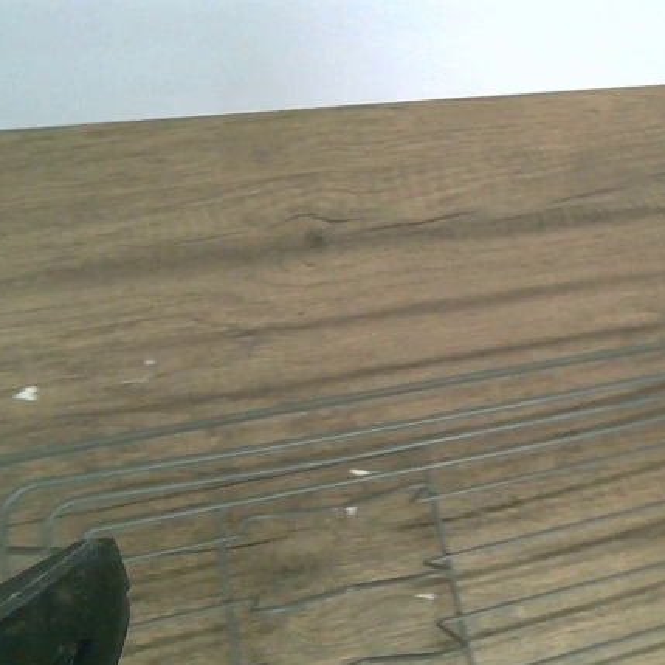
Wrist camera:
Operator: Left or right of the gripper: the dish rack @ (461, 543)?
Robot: Right.
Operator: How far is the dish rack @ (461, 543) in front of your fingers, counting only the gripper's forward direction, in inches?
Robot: Around 7 in.
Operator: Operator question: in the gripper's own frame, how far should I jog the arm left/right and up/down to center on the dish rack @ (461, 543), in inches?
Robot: Right by 1 in / down by 6 in.
